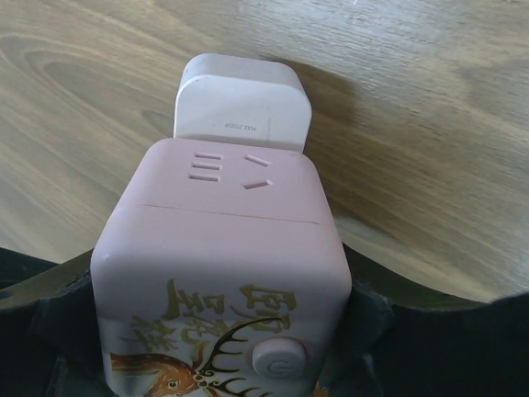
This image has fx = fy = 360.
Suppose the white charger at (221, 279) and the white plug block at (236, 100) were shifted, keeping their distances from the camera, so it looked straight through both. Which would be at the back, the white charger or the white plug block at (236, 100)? the white plug block
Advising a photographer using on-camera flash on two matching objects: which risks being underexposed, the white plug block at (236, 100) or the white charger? the white plug block
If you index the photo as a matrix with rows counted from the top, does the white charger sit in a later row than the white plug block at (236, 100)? yes
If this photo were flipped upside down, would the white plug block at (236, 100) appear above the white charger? no
